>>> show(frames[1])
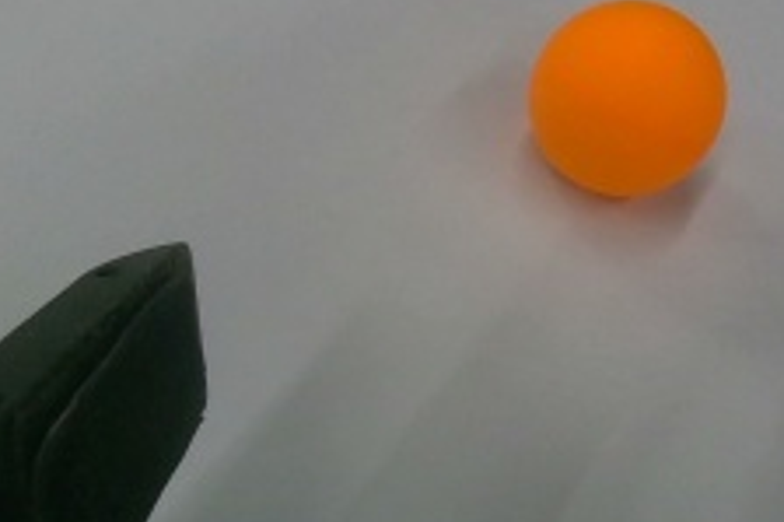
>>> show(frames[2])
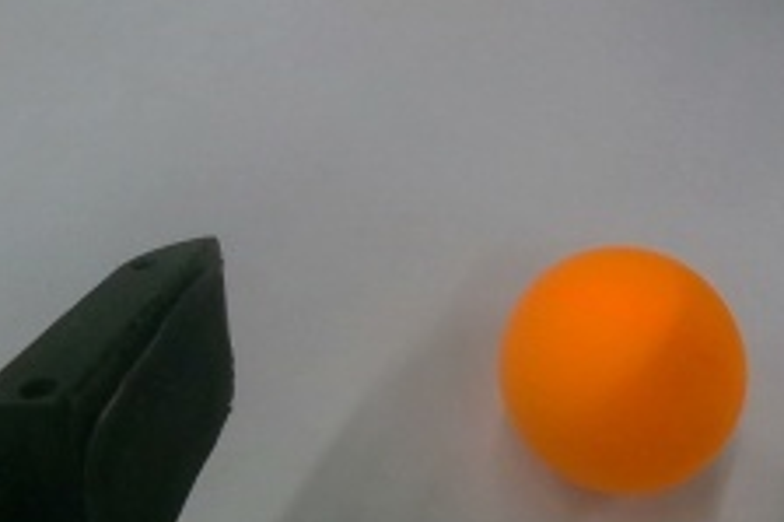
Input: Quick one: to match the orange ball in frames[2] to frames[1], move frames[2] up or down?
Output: Up.
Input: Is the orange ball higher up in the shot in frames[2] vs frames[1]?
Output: No.
